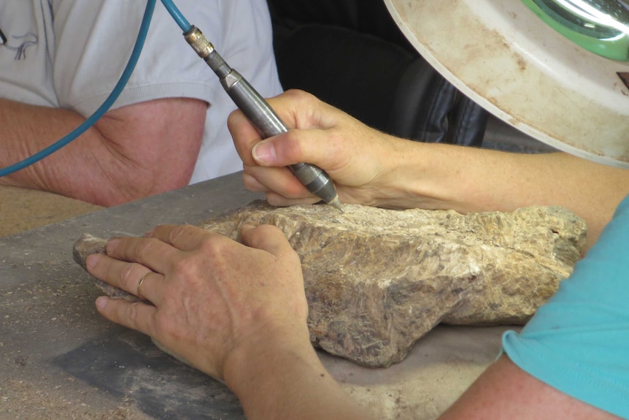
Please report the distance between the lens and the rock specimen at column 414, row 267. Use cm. Somewhere near 86.0 centimeters.
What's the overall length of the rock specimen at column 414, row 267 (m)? About 0.410 meters, I think.
